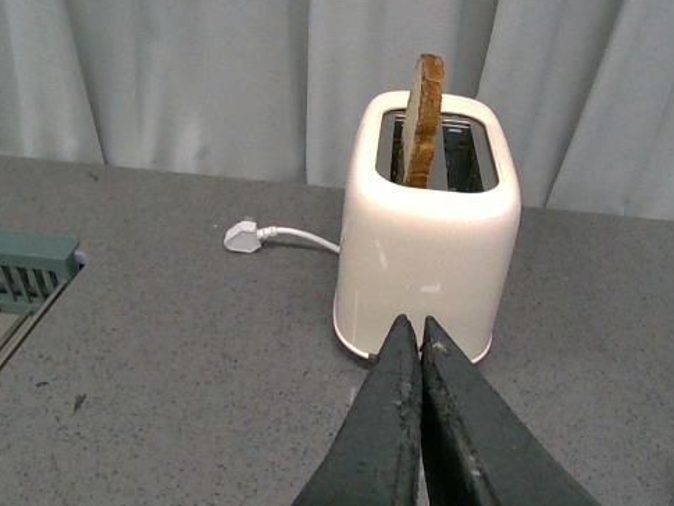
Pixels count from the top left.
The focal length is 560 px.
Is there a toaster in view? Return a boolean.
true

From this vantage point, how far off is the spot at (127, 260)? Roughly is fine.
About 580 mm from the camera.

Give the pixel coordinates of the white plug.
(243, 237)

Estimate the distance from the camera to the spot at (542, 173). Roughly is fine.
Depth: 666 mm.

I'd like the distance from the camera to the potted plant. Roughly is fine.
I don't see the potted plant anywhere in the frame.

